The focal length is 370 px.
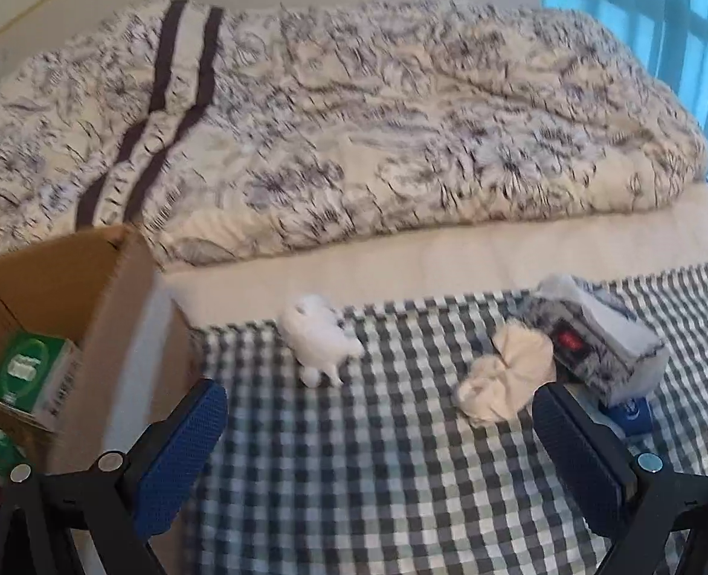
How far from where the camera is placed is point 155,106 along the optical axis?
0.541 meters

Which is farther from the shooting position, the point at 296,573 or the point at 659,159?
the point at 659,159

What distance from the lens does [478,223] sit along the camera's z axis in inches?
16.93

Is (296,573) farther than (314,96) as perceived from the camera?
No

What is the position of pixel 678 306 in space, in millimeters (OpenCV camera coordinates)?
(353, 24, 293)

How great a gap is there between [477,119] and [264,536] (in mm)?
534

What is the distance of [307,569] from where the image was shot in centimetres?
18.7

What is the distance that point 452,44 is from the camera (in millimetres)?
548

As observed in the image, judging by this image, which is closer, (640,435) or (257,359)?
(640,435)

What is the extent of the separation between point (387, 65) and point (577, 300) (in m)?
0.542

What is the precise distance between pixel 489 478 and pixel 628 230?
1.243 feet

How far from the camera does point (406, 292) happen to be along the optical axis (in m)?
0.361

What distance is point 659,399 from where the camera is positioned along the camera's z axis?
0.225m

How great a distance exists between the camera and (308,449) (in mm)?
255

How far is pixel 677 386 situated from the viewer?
0.758 feet

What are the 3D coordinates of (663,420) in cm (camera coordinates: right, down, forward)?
(25.1, 11.2, 21.2)

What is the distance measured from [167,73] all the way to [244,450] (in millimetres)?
651
